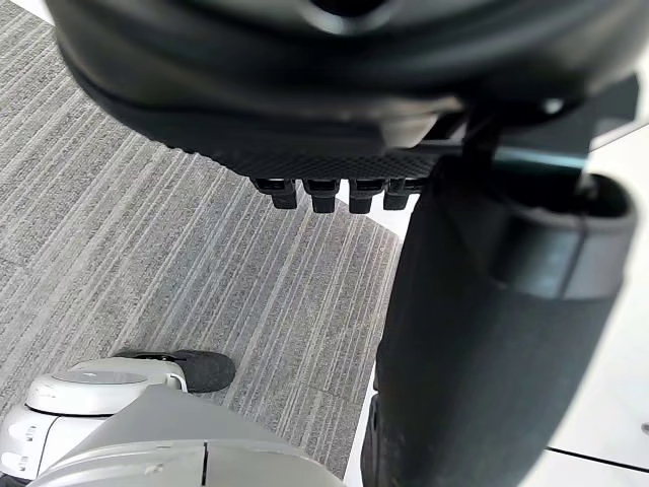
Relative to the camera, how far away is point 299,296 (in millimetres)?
656

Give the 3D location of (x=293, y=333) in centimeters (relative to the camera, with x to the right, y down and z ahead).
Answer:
(-9.2, 15.9, 63.1)

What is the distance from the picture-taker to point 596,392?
0.319 m

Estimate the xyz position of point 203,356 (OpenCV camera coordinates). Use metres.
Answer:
(-0.235, 0.174, 0.528)

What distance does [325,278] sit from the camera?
2.269 ft

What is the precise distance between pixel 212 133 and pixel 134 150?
662 millimetres

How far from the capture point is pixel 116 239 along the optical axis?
0.530 meters

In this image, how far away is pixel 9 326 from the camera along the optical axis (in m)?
0.442

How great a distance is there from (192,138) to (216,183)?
0.631 m

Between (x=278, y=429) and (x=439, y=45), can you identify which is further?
(x=278, y=429)

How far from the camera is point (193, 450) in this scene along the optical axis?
0.490ft

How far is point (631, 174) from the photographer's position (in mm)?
392

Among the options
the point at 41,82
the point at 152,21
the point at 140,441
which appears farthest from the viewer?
the point at 41,82

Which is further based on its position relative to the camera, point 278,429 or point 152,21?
point 278,429

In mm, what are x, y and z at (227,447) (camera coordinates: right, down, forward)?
(-56, 97, 153)

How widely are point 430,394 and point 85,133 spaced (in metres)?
0.729

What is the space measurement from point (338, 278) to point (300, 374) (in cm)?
22.5

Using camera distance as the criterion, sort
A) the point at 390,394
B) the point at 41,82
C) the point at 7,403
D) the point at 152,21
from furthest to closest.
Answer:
the point at 41,82 → the point at 7,403 → the point at 390,394 → the point at 152,21

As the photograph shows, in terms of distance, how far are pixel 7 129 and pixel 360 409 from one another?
833 mm

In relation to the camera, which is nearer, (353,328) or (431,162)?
(431,162)

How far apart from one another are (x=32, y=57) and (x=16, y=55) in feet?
0.083

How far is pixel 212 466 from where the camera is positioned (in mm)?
136

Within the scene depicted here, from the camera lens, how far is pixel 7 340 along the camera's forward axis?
17.20 inches
